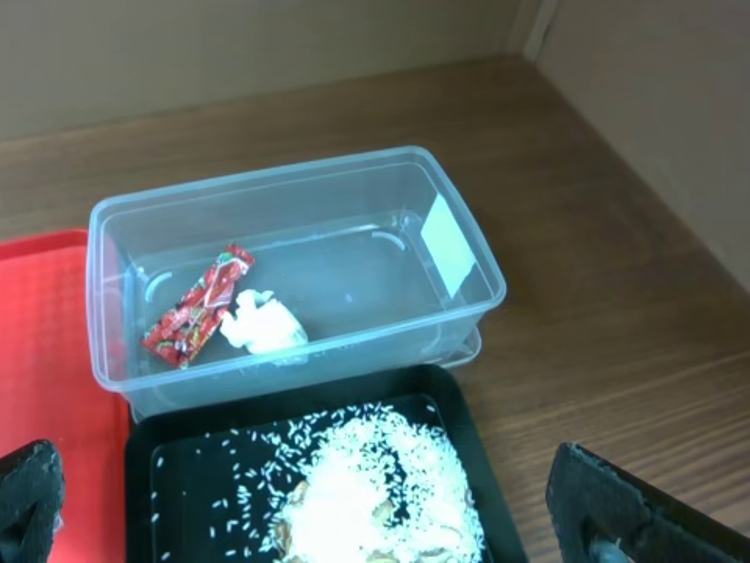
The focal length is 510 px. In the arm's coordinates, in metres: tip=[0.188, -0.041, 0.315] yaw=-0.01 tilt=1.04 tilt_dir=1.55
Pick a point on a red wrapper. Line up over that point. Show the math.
Red wrapper: at (175, 338)
Spot straight below the gripper: below the image
Offset right in the image ≈ -0.111 m
Offset up in the image ≈ 0.193 m
Image right, in the arm's axes = (cos(yaw), sin(yaw)) = (cos(-0.01), sin(-0.01)) = (1.000, -0.010)
Image up, in the arm's axes = (-sin(yaw), cos(yaw)) = (0.010, 1.000)
Move = offset right × image right + offset up × image up = -0.111 × (1.000, -0.010) + 0.193 × (0.010, 1.000) = (-0.109, 0.194) m
Target = tip + move = (0.188, -0.041) + (-0.109, 0.194) = (0.079, 0.153) m
Length of the move = √((-0.109)² + 0.194²) = 0.223 m
Lined up before the move (within 0.02 m)? 0.223 ≥ 0.02, so no
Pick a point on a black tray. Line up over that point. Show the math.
Black tray: at (192, 482)
Spot straight below the gripper: below the image
Offset right in the image ≈ -0.084 m
Offset up in the image ≈ 0.073 m
Image right, in the arm's axes = (cos(yaw), sin(yaw)) = (cos(-0.01), sin(-0.01)) = (1.000, -0.010)
Image up, in the arm's axes = (-sin(yaw), cos(yaw)) = (0.010, 1.000)
Move = offset right × image right + offset up × image up = -0.084 × (1.000, -0.010) + 0.073 × (0.010, 1.000) = (-0.083, 0.074) m
Target = tip + move = (0.188, -0.041) + (-0.083, 0.074) = (0.105, 0.033) m
Length of the move = √((-0.083)² + 0.074²) = 0.111 m
Lined up before the move (within 0.02 m)? 0.111 ≥ 0.02, so no
